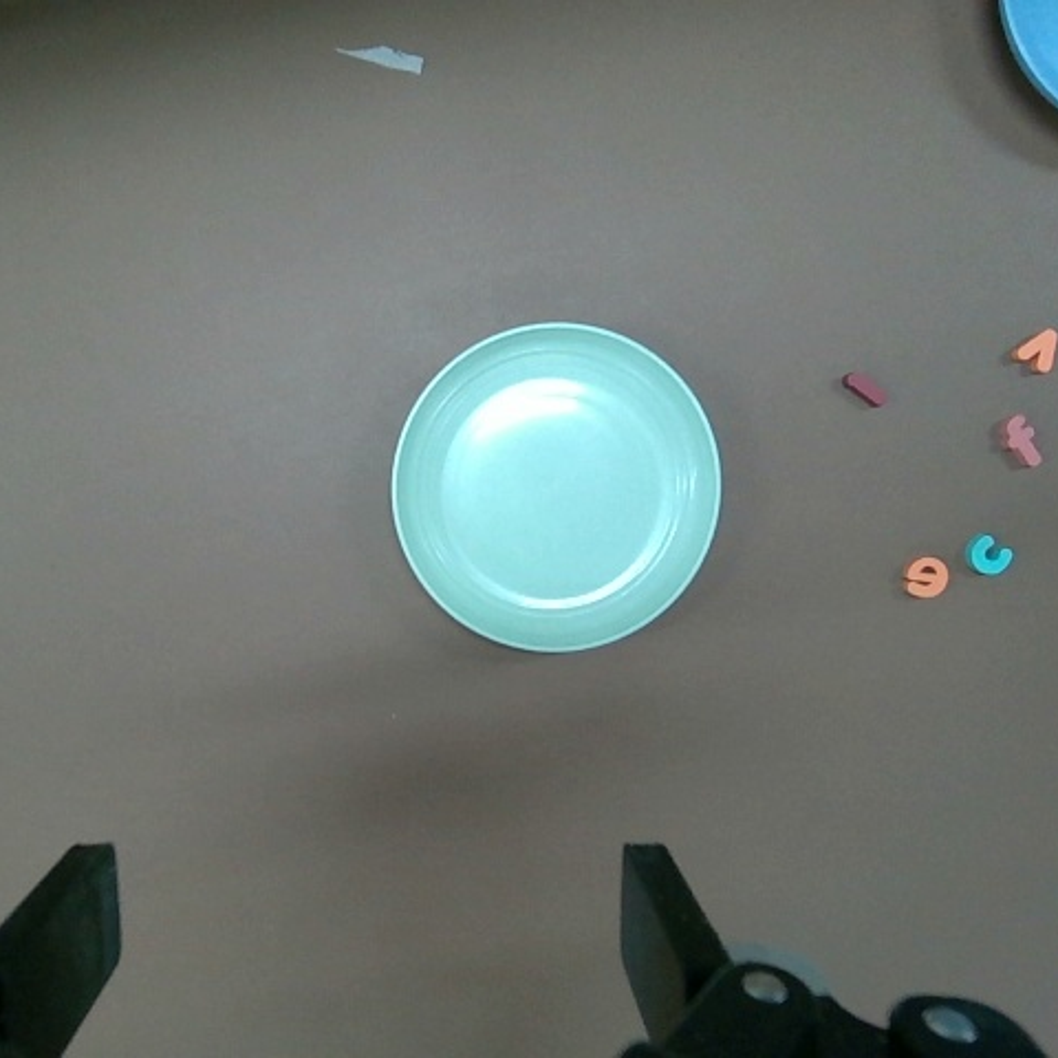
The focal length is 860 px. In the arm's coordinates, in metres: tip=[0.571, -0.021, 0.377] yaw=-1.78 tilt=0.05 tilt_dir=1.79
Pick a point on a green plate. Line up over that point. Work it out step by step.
Green plate: pixel (556, 488)
Where the gripper would land: (439, 574)
Error right in the image ≈ 0.074 m
Error up in the image ≈ 0.051 m
Image right, in the arm's axes = (cos(yaw), sin(yaw)) = (cos(-1.78), sin(-1.78)) = (-0.208, -0.978)
Image up, in the arm's axes = (-sin(yaw), cos(yaw)) = (0.978, -0.208)
Move = error right × image right + error up × image up = 0.074 × (-0.208, -0.978) + 0.051 × (0.978, -0.208) = (0.034, -0.083) m
Target = tip + move = (0.571, -0.021) + (0.034, -0.083) = (0.605, -0.104) m
Distance to move = √(0.034² + (-0.083)²) = 0.090 m
Lined up already (within 0.02 m)? 0.090 ≥ 0.02, so no
